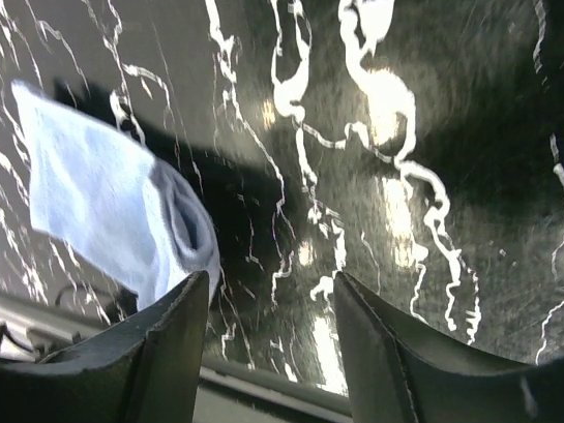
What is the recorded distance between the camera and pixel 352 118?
0.572ft

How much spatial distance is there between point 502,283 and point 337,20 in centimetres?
12.5

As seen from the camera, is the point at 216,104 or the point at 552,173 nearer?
the point at 552,173

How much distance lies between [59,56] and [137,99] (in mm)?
79

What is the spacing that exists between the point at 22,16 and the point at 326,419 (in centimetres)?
34.9

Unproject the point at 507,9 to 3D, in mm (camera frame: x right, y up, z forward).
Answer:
(72, 64, 131)

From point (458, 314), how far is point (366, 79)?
111 mm

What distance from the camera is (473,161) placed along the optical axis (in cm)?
15.4

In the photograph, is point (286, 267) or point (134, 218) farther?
point (134, 218)

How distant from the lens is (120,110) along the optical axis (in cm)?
26.0

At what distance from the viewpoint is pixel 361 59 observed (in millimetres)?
163

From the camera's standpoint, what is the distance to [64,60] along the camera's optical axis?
0.898ft

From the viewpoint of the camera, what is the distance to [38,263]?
1.465ft

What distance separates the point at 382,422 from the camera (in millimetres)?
82

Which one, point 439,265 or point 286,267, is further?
point 286,267

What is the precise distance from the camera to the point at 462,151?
0.155 meters

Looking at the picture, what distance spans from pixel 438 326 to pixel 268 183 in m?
0.109

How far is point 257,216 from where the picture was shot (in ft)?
0.747

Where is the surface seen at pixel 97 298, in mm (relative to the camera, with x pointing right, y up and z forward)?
(-183, -86, 394)

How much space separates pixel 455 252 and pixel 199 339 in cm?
11.1

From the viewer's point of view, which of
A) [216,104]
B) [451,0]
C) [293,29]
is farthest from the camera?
[216,104]

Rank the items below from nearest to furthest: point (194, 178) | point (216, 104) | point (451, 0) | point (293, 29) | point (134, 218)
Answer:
point (451, 0) < point (293, 29) < point (216, 104) < point (194, 178) < point (134, 218)

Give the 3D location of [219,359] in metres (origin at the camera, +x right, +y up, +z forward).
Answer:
(-0.048, -0.115, 0.309)
